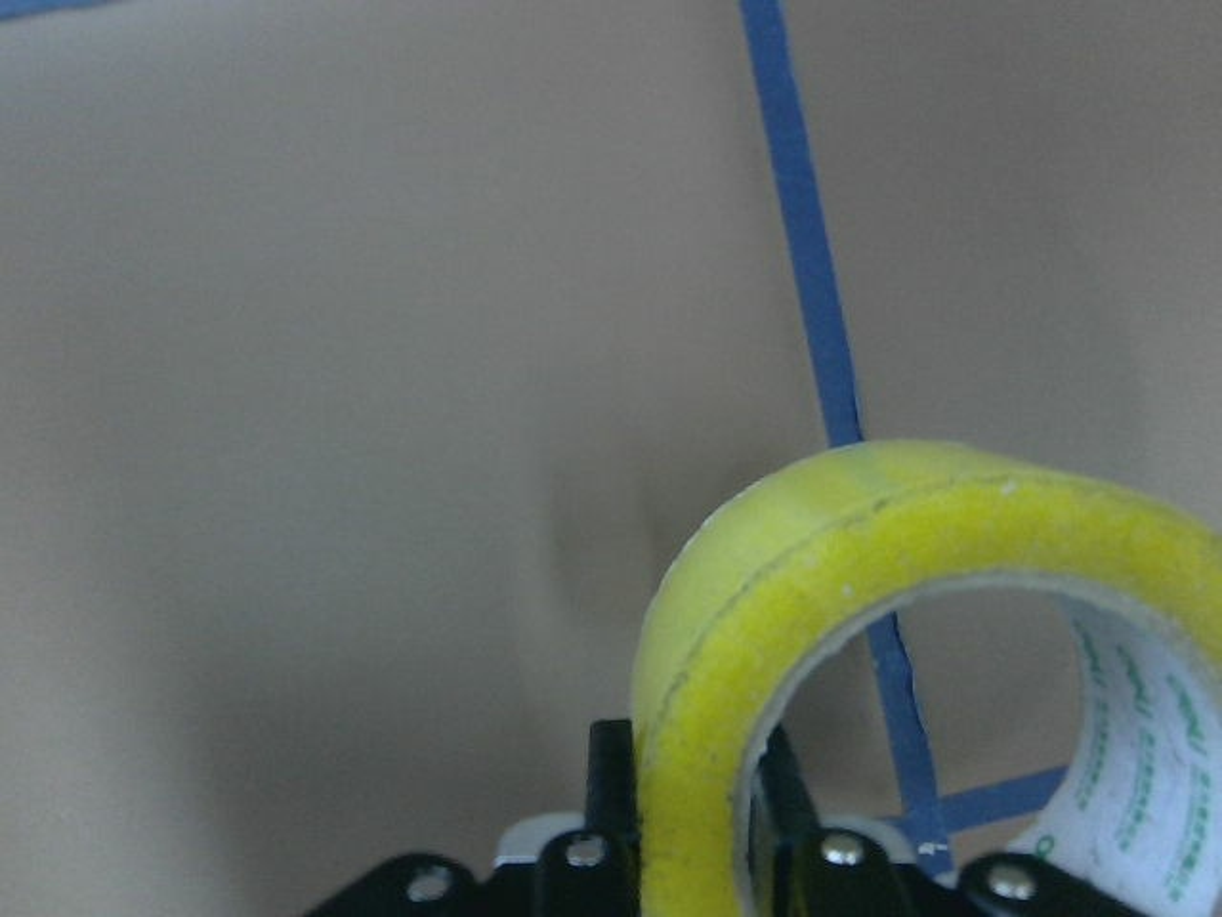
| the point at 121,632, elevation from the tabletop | 0 millimeters |
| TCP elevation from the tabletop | 68 millimeters |
